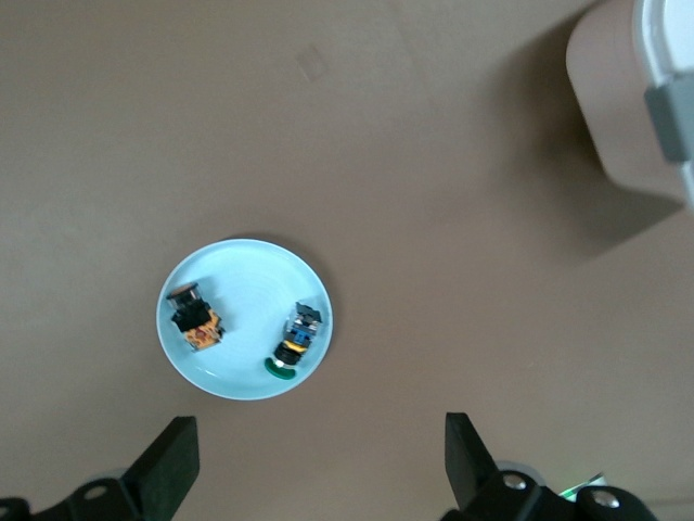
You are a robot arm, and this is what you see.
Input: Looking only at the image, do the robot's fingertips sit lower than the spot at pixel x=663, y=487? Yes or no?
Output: No.
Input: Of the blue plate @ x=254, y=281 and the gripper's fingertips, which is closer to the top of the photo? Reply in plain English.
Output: The blue plate @ x=254, y=281 is nearer the top of the photo than the gripper's fingertips.
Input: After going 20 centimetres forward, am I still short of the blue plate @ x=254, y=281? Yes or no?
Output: yes
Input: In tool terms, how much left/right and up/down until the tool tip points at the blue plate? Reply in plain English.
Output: The move is 9.5 centimetres left and 1.8 centimetres up.
